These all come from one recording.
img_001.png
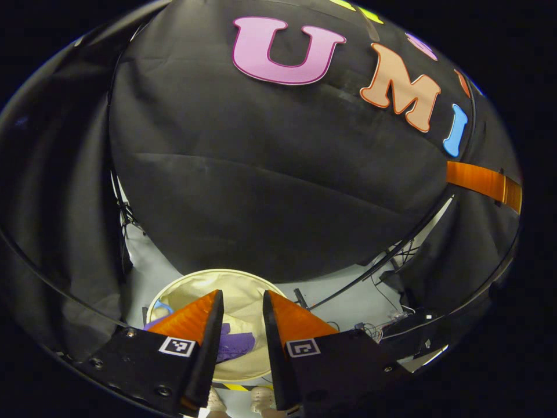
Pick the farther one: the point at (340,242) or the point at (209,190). The point at (340,242).
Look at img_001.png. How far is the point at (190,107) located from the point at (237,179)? ~0.208 m.
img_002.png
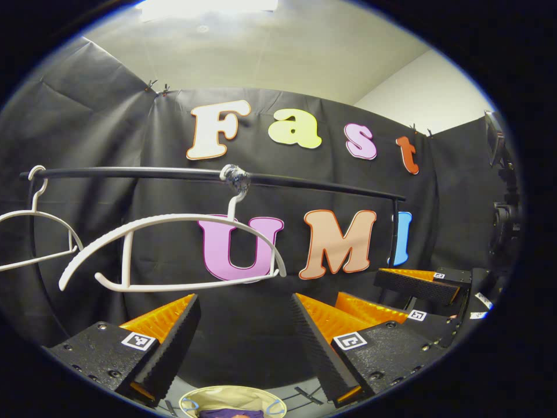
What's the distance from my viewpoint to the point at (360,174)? ~0.732 m.
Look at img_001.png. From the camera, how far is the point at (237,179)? ~0.400 m.
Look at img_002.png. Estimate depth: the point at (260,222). ~0.624 m.
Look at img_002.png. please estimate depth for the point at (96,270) ~0.365 m.
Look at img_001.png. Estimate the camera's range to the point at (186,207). ~0.421 m.
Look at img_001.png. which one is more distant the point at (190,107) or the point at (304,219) The point at (304,219).
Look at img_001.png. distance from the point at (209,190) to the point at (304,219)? ~0.265 m.
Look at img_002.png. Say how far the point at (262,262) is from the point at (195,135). ~0.616 m.
